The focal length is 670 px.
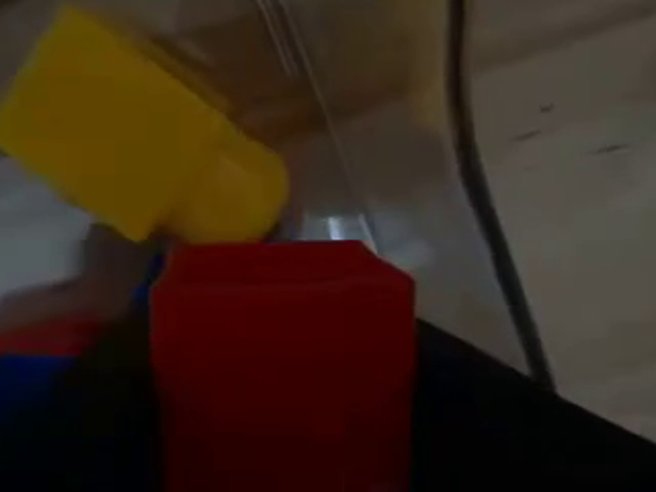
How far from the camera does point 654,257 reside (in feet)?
0.587

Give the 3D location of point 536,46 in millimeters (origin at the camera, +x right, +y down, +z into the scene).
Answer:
(47, -46, 159)

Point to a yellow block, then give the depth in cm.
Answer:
[132,154], 12.1 cm

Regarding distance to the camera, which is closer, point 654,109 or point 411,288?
point 411,288

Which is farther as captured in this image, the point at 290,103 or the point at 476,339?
the point at 476,339

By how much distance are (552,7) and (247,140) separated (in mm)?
77

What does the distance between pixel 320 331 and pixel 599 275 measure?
11.9cm

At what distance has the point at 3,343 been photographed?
162mm

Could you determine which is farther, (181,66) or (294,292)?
(181,66)

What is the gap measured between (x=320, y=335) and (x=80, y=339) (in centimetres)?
9.6

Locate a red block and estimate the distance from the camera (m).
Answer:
(279, 384), 0.082 m

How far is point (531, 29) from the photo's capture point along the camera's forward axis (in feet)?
0.516

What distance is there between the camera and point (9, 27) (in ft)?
0.474

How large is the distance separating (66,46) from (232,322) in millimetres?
67

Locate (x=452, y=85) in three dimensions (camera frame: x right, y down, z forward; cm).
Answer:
(2.8, -3.8, 16.0)

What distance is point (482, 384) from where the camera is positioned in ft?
0.262

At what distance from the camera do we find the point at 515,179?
16.9cm

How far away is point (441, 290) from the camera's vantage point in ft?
0.580

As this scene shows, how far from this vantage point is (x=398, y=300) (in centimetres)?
8.4
